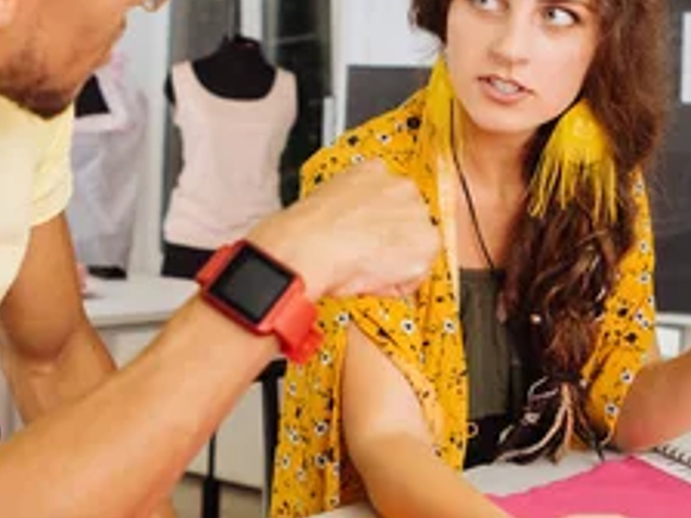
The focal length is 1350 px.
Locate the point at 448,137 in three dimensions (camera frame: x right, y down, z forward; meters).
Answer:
(0.13, -0.15, 1.70)

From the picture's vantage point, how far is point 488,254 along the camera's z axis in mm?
1735

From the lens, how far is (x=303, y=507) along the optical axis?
1.59m

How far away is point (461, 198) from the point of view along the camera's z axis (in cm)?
173

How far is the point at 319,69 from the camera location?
6.23 m

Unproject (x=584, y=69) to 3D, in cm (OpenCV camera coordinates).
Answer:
(30, -24, 172)

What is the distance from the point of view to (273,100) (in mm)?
5287

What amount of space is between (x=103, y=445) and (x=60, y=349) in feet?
1.97

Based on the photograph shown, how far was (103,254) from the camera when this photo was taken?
220 inches

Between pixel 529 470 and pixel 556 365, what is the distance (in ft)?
0.68

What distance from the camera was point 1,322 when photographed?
141 centimetres

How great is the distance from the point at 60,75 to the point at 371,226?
0.26m

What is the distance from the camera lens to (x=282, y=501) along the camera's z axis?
1.62m

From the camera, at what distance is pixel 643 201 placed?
1785mm

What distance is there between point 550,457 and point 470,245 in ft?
1.02

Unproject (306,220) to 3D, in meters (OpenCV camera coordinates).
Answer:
(-0.03, -0.03, 0.98)

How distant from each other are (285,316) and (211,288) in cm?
5
